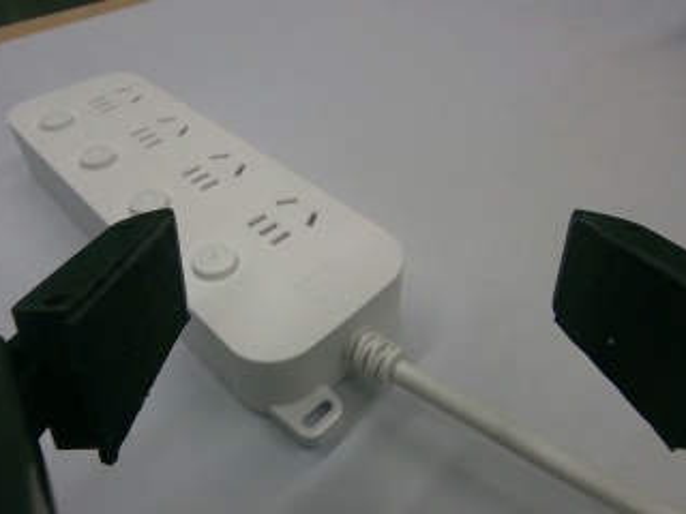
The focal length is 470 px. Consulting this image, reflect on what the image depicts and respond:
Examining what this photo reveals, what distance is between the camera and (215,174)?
0.605ft

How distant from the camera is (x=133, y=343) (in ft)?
0.264

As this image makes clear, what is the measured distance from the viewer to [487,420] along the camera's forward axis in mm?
125

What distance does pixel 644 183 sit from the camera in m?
0.232

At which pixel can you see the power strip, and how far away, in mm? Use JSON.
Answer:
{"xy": [213, 247], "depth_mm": 154}

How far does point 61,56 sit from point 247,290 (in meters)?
0.305

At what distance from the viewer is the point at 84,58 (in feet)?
1.091

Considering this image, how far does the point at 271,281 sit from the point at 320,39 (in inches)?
10.99

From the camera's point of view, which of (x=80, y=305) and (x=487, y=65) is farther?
(x=487, y=65)

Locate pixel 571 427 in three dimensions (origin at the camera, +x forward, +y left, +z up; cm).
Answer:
(14.4, -7.1, -5.3)

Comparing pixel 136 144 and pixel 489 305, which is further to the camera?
pixel 136 144

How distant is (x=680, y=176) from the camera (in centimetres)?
23.6

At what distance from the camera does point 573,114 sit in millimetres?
281

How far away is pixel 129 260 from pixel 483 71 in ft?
0.998

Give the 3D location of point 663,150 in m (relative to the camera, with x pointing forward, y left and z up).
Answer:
(0.252, -0.173, 0.057)

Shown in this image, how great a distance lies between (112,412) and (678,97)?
0.358 metres

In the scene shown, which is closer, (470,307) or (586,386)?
(586,386)

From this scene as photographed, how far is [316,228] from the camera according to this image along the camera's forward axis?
0.163 metres
